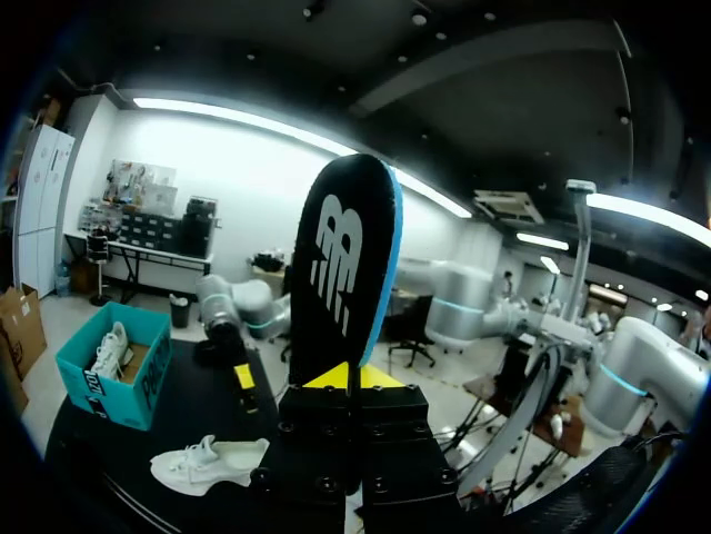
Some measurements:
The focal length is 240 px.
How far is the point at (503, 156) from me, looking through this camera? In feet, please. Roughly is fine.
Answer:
9 feet
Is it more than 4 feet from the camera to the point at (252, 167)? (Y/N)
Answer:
Y
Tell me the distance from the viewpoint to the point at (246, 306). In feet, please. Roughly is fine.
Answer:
2 feet
